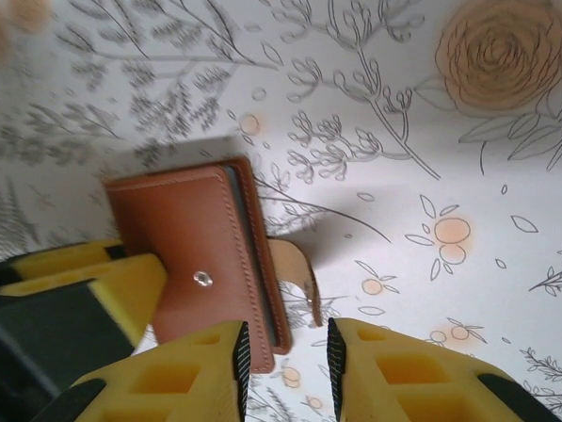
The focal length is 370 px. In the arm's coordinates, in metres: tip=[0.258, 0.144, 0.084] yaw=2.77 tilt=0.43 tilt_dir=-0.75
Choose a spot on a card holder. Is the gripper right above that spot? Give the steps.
Card holder: pixel (197, 217)
Where the gripper would land: (353, 233)
Error right in the image ≈ -0.067 m
Error up in the image ≈ 0.006 m
Image right, in the arm's axes = (cos(yaw), sin(yaw)) = (cos(2.77), sin(2.77)) = (-0.932, 0.363)
Image up, in the arm's axes = (-sin(yaw), cos(yaw)) = (-0.363, -0.932)
Move = error right × image right + error up × image up = -0.067 × (-0.932, 0.363) + 0.006 × (-0.363, -0.932) = (0.060, -0.030) m
Target = tip + move = (0.258, 0.144) + (0.060, -0.030) = (0.318, 0.114) m
Distance to move = √(0.060² + (-0.030)²) = 0.067 m
Lined up (within 0.02 m)? 0.067 ≥ 0.02, so no
